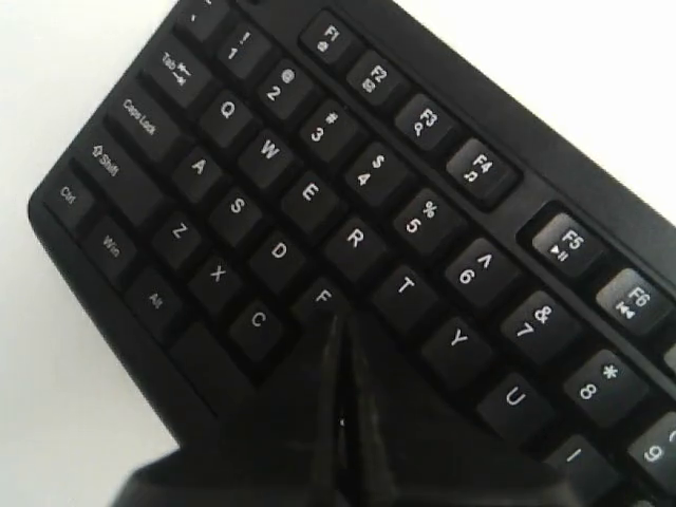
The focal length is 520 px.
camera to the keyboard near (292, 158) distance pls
The camera is 15.4cm from the keyboard.
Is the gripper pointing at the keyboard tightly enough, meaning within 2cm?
Nope.
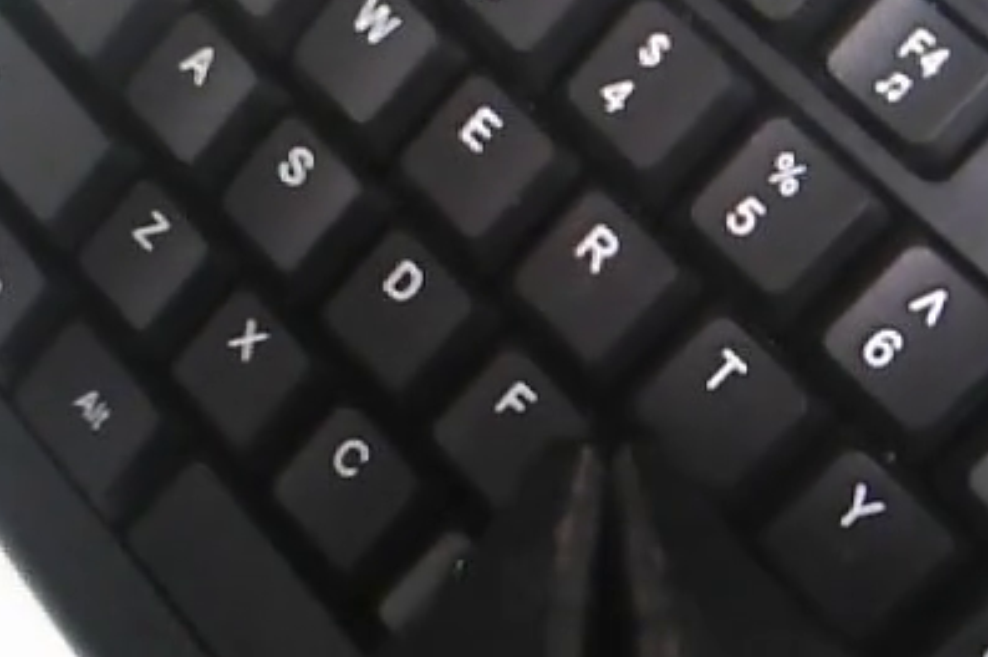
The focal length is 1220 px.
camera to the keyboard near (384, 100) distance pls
The camera is 14.2cm from the keyboard.
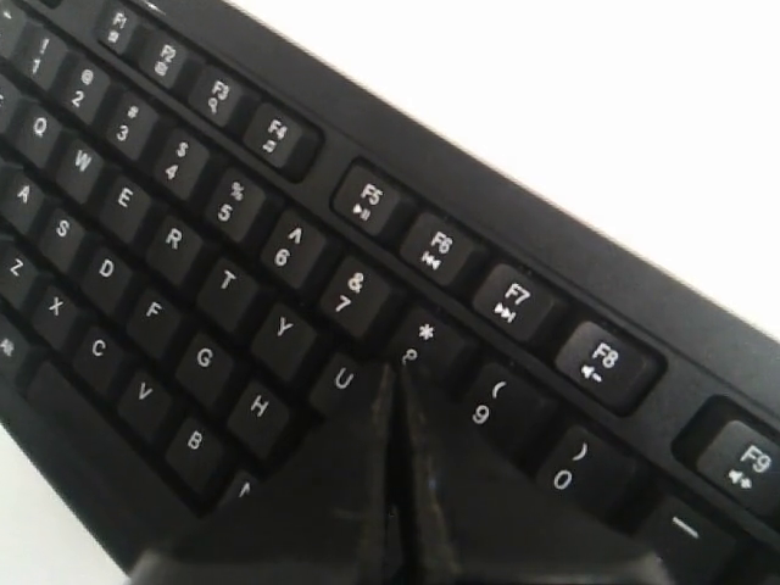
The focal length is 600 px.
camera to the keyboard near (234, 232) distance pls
The camera is 14.6cm from the keyboard.
